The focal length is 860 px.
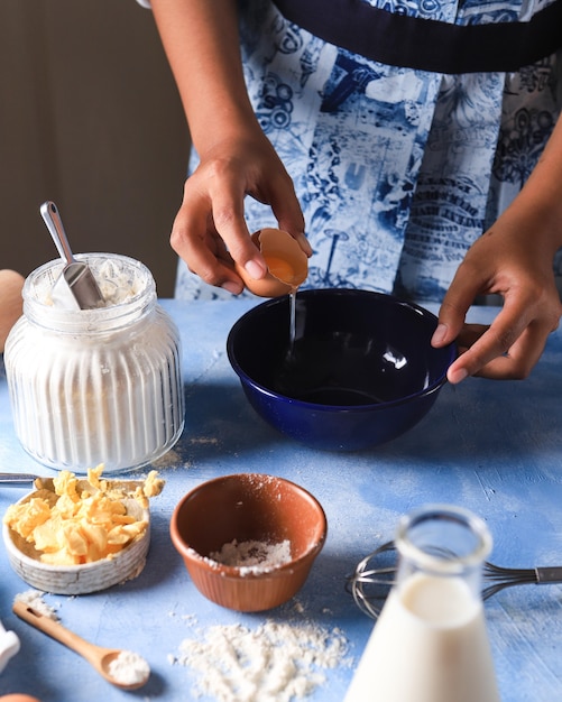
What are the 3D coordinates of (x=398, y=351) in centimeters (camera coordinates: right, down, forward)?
(15, 0, 107)

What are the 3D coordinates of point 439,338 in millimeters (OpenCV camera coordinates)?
(178, -15, 971)

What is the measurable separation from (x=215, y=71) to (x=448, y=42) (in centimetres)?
31

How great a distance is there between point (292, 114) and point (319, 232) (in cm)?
18

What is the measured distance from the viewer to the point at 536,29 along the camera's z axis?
1.18 meters

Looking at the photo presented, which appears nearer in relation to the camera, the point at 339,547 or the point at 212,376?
the point at 339,547

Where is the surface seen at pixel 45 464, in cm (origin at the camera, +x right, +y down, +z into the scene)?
(-25, 12, 92)

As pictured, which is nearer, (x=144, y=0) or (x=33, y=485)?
(x=33, y=485)

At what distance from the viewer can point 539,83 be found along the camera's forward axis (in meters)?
1.24

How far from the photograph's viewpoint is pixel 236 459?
3.08 feet

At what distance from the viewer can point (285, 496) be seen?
0.80 meters

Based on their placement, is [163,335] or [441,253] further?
[441,253]

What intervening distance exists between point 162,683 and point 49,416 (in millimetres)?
311

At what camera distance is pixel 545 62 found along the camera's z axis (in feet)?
4.04

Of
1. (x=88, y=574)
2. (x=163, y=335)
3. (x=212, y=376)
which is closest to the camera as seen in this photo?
(x=88, y=574)

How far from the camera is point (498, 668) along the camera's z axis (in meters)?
0.70

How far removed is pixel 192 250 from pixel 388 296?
0.85 feet

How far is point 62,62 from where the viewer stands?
183 centimetres

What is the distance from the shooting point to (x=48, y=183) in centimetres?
195

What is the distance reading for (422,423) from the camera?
101cm

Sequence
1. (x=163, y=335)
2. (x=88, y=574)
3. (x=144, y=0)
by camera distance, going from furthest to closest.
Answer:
(x=144, y=0)
(x=163, y=335)
(x=88, y=574)

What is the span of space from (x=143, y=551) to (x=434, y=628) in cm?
35

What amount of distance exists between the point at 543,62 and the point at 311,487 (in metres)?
0.73
